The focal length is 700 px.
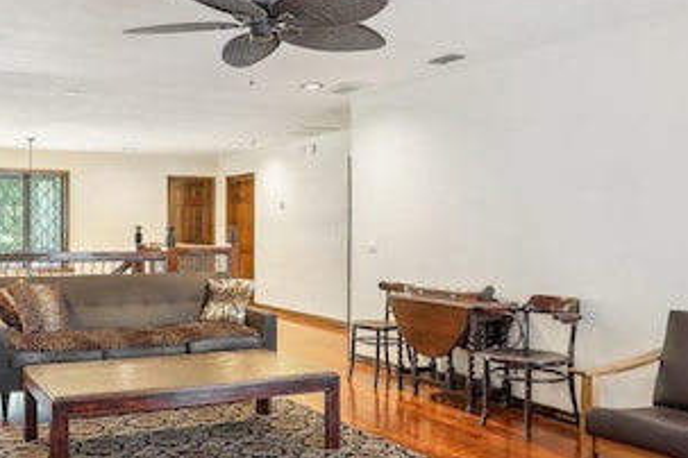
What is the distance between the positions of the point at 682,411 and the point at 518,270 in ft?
5.03

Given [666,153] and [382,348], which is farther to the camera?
[382,348]

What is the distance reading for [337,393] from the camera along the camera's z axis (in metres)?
3.84

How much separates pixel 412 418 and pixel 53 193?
23.8ft

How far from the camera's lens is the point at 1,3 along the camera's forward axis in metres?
3.33

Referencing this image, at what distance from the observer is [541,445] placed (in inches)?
168

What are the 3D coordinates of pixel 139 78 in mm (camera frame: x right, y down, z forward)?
(-1587, -1174, 5215)

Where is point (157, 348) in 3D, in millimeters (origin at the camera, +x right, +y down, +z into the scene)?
(-1260, 805, 4582)

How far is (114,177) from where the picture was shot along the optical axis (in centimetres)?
1023

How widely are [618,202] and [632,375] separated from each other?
99 cm

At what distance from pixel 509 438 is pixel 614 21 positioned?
2463 millimetres

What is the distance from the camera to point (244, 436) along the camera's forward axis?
4016 mm

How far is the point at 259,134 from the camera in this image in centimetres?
870

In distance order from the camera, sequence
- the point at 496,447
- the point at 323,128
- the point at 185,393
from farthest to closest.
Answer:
1. the point at 323,128
2. the point at 496,447
3. the point at 185,393

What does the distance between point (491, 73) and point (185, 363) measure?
117 inches

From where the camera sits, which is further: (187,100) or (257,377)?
(187,100)

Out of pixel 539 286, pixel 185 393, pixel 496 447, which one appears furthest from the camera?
pixel 539 286

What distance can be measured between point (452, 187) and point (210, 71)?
2.01 meters

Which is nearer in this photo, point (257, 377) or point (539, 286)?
point (257, 377)

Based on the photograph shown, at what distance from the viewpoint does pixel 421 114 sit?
19.0 feet

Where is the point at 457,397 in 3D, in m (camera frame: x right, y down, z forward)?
(0.74, 1.18, 5.21)

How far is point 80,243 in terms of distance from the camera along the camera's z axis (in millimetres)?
9925

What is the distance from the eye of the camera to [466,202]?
5.44m
